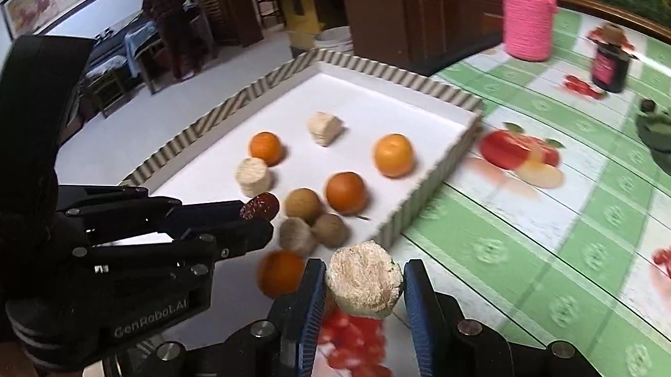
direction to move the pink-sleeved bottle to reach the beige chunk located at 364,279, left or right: left
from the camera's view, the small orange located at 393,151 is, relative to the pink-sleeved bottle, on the left.
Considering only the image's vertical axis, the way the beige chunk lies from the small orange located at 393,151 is down.
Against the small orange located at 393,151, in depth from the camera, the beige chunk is closer.
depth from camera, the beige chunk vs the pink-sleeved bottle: closer
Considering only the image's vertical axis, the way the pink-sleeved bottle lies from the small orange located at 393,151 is up.
